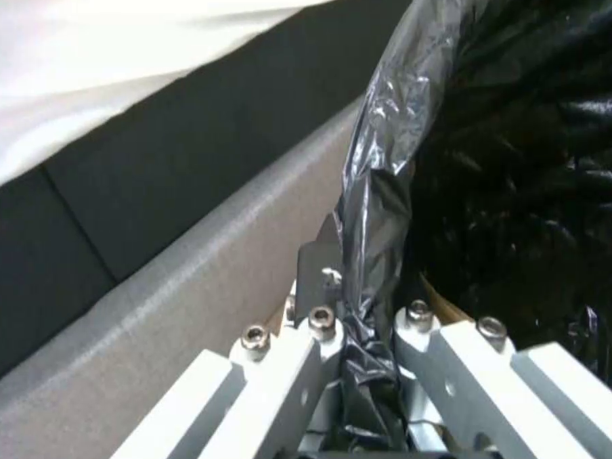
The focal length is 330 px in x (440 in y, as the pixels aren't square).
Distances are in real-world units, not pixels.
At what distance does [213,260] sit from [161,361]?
0.110 meters

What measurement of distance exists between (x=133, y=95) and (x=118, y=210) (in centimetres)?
9.7

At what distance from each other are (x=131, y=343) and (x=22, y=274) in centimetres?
10.8

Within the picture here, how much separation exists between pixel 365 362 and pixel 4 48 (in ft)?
0.790

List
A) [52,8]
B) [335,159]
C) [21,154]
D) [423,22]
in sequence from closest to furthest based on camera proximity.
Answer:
[423,22]
[52,8]
[21,154]
[335,159]

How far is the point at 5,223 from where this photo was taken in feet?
0.849

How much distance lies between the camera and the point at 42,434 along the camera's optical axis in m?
0.326

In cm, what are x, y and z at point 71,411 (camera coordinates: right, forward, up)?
(-24.3, 33.4, -14.1)

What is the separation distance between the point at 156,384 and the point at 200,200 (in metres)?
0.177

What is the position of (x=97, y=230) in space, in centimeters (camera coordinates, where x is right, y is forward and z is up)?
(-20.1, 31.1, -0.1)

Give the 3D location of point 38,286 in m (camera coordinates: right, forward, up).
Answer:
(-0.243, 0.292, -0.039)

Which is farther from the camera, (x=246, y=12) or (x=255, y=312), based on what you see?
(x=255, y=312)

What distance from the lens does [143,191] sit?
0.327 m

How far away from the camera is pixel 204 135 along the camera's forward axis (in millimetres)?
348

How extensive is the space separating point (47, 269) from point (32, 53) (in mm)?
157

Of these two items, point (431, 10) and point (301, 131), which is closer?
point (431, 10)

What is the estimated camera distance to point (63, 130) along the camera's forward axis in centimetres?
23.8

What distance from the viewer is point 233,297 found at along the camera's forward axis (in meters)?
0.432

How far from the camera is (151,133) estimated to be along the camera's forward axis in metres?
0.311

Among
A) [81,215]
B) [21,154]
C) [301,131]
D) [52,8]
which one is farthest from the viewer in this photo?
[301,131]

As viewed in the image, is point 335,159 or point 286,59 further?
point 335,159

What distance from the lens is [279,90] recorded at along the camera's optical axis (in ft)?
1.277

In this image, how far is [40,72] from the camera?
20.9 centimetres
